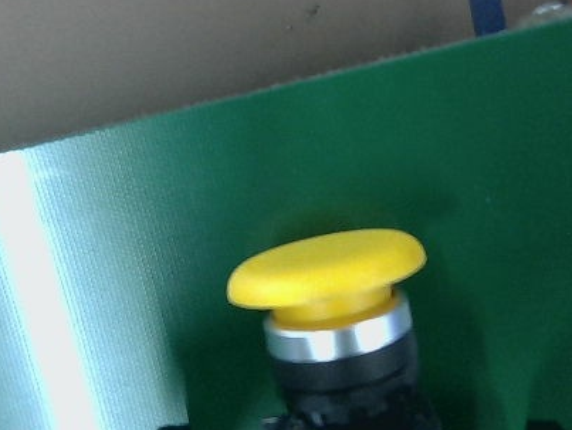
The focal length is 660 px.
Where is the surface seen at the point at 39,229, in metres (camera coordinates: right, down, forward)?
(-0.057, 0.003, 0.156)

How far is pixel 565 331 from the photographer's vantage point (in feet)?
0.497

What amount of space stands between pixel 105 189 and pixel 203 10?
91mm

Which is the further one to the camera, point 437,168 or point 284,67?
point 284,67

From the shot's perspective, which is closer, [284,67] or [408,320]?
[408,320]

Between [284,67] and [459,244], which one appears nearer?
[459,244]

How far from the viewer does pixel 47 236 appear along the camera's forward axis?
0.156m

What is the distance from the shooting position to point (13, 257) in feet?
0.514

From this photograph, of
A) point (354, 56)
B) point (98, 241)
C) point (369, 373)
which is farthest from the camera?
point (354, 56)

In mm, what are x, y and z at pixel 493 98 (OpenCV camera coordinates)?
(47, -26, 147)

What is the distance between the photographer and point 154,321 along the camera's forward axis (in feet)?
0.513

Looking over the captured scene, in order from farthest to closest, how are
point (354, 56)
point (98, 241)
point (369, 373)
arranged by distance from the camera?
point (354, 56)
point (98, 241)
point (369, 373)

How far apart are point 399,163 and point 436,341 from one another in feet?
0.139

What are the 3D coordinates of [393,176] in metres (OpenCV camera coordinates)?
(0.025, -0.009, 0.150)

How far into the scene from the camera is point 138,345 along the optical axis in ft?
0.516

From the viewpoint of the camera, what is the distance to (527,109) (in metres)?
0.147

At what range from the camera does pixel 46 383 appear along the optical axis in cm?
15.9

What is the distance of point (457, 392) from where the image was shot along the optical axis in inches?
6.05

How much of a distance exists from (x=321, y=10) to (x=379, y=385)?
0.429 feet

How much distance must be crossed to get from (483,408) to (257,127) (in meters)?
0.084

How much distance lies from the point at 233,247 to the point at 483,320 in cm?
6.0

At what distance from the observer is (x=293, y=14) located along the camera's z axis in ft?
0.713

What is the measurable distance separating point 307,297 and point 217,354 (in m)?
0.034
